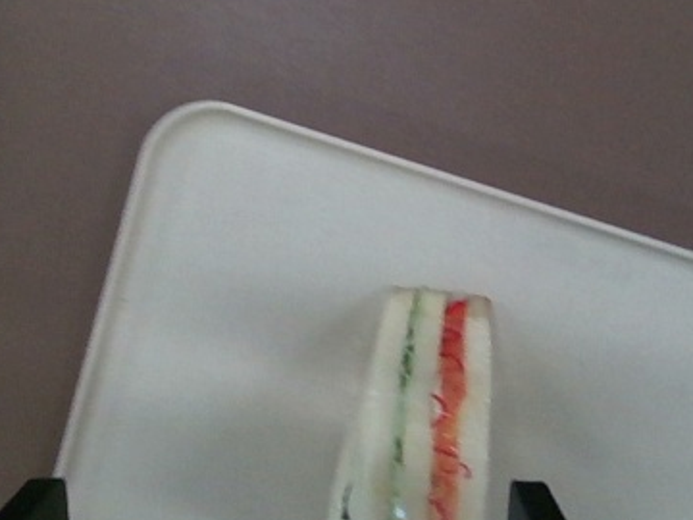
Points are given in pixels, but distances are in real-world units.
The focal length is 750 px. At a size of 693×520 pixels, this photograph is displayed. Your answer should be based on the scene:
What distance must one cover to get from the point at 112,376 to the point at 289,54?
0.582 feet

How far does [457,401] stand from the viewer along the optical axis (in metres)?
0.31

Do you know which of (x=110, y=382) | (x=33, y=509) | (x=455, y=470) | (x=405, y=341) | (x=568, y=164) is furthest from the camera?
(x=110, y=382)

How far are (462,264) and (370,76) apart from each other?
98 millimetres

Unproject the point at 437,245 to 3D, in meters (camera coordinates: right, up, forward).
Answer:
(0.043, 0.007, 0.351)

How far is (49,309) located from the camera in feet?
1.20

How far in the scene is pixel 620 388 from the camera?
1.169ft

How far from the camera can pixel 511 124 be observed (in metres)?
0.34

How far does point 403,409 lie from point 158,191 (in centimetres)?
15.3

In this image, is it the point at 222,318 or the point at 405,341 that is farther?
the point at 222,318

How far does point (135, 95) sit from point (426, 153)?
0.456ft

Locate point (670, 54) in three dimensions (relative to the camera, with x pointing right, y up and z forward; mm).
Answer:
(147, 93, 336)

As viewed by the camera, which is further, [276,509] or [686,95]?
[276,509]

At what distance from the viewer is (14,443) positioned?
1.233 feet

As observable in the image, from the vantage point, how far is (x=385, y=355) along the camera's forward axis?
1.046 feet

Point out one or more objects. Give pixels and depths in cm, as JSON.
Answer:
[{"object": "beige tray", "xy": [653, 378], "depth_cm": 35.5}, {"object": "sandwich", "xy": [418, 494], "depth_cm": 30.1}]

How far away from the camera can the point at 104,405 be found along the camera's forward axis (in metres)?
0.37

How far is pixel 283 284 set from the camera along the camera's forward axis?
0.36m
